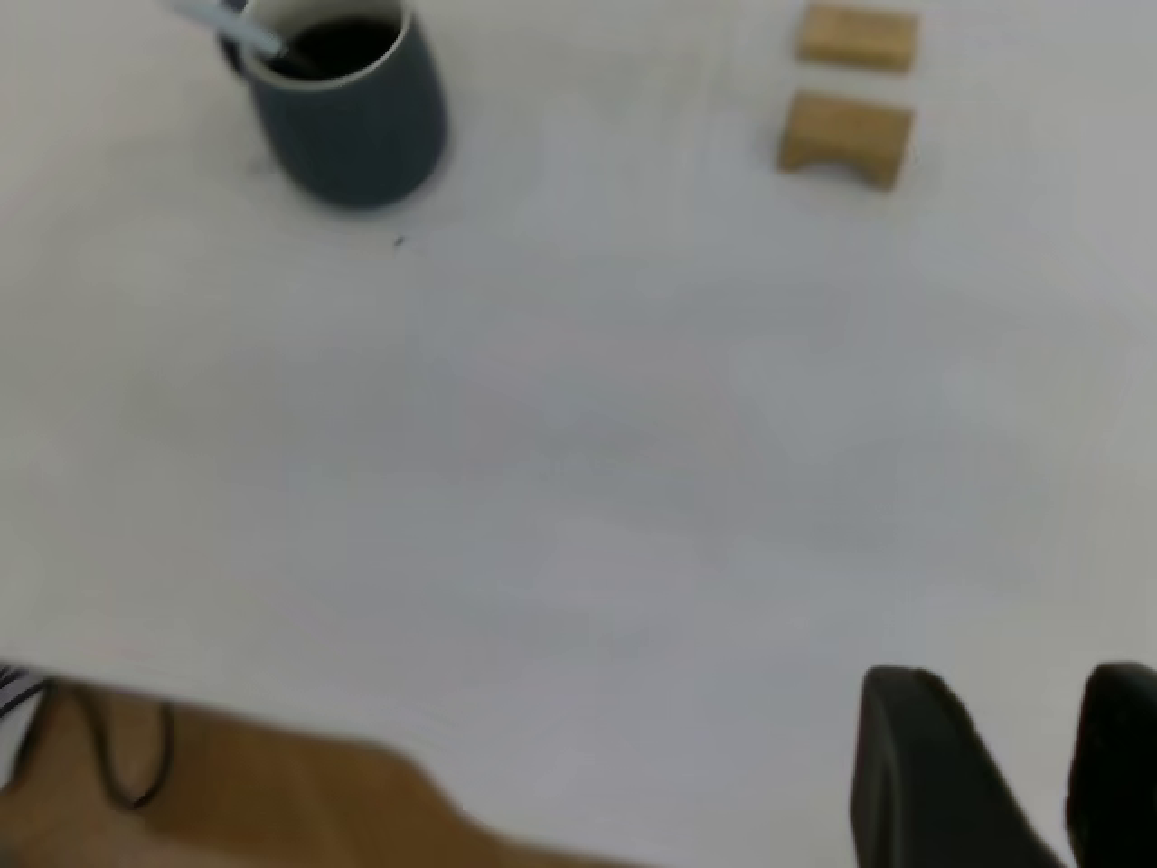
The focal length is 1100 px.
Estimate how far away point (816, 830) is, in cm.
44.1
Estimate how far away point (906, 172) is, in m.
0.57
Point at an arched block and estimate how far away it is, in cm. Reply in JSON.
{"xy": [843, 140], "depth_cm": 54.9}
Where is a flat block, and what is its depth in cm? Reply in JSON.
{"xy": [859, 37], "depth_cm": 59.8}
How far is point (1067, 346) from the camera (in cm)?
52.6
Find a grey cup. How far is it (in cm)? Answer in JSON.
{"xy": [348, 105], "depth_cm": 50.6}
